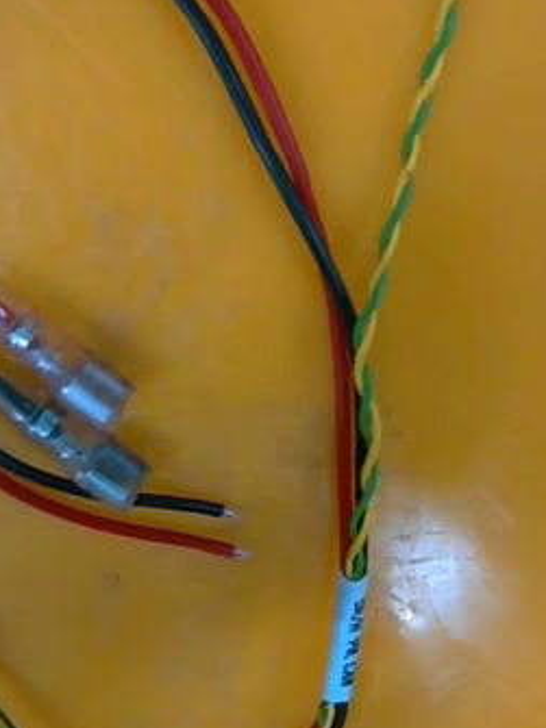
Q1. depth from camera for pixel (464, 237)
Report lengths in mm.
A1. 104 millimeters.

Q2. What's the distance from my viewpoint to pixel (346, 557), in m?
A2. 0.121 meters.

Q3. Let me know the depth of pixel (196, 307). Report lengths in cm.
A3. 10.7 centimeters.

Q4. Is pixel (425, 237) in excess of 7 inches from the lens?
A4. No.

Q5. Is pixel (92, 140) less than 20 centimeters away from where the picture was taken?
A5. Yes.

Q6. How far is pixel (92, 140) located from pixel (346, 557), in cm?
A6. 6.5 centimeters.

